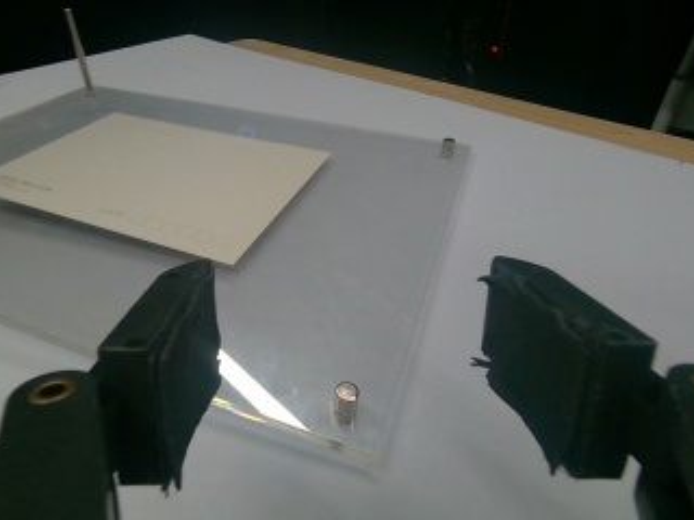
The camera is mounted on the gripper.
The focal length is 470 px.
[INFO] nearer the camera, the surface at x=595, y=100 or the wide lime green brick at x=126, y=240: wide lime green brick not found
[INFO] Euclidean the surface at x=265, y=248–the surface at x=660, y=115: 160.6 cm
[INFO] d(the surface at x=369, y=267, the surface at x=389, y=42): 152.4 cm
